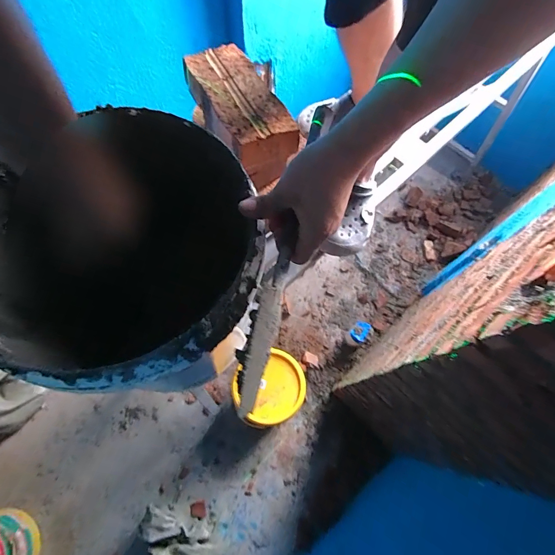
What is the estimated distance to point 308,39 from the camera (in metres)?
1.316

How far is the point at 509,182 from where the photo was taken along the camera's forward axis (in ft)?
5.162

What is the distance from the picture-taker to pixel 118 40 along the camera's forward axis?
0.926 meters

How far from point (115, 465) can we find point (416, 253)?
150.7 cm

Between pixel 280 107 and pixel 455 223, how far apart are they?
1393mm

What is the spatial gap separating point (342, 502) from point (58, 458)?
104.3 centimetres

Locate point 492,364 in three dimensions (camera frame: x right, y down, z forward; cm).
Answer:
(27.1, 11.1, 42.2)

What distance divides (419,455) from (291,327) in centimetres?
65.3

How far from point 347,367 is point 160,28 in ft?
4.333

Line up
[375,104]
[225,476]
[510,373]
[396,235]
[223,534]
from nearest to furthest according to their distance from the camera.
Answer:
1. [375,104]
2. [510,373]
3. [223,534]
4. [225,476]
5. [396,235]

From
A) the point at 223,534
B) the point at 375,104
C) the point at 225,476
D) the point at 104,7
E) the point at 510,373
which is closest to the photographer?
the point at 375,104

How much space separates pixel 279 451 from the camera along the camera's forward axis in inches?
49.71

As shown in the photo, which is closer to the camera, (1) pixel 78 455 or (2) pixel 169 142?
(2) pixel 169 142

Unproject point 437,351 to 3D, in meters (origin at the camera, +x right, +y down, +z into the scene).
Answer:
(0.254, 0.118, 0.531)

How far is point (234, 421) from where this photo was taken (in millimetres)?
1300

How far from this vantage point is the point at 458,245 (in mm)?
1543

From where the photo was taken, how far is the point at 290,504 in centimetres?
119.1

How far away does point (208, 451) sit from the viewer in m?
1.248

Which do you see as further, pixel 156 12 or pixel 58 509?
pixel 58 509

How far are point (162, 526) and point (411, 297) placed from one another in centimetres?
125.4

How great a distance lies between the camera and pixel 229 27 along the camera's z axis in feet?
3.712

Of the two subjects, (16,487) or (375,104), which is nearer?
(375,104)

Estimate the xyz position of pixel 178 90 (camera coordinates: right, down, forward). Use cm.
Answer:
(-34.7, -65.2, 116.4)
